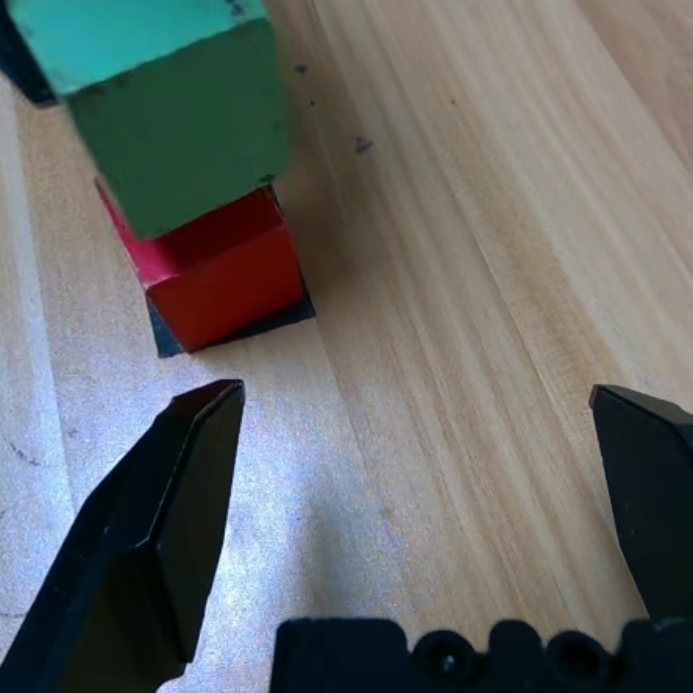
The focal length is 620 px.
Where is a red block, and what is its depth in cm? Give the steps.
Pixel: (219, 272)
Opposite edges: (136, 273), (283, 216)
Span in pixels = √((283 - 136)² + (273 - 216)²) = 158 px
Actual span ≈ 3.8 cm
Depth = focal length × actual span / span in pixels = 620 × 3.8 / 158 = 14.9 cm
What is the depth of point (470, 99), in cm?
22.2
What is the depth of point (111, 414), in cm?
17.8
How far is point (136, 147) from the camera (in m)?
0.116
